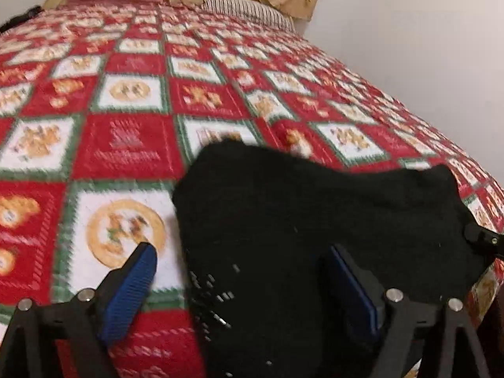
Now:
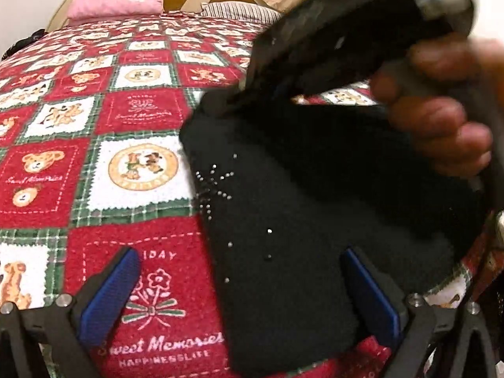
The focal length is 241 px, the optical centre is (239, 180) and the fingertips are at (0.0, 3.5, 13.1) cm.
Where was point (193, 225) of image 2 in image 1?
[186, 322]
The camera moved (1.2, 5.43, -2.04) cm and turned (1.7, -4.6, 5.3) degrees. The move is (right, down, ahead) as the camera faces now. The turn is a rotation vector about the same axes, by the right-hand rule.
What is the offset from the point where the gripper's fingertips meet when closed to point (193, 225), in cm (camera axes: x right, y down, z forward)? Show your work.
In image 1: (186, 322)
Lens distortion: too large to triangulate
Estimated depth ≈ 12.8 cm
Right of the camera = (x − centre x) × depth ÷ focal length = (193 − 239) × 12.8 ÷ 241 = -2.4 cm
Down from the camera = (y − centre y) × depth ÷ focal length = (225 − 180) × 12.8 ÷ 241 = 2.4 cm
Offset = (right, down, depth) − fingertips = (-2.4, 2.4, 12.8) − (0.0, 3.5, 13.1) = (-2.4, -1.1, -0.3) cm
If I closed now, would that point be between the fingertips? maybe
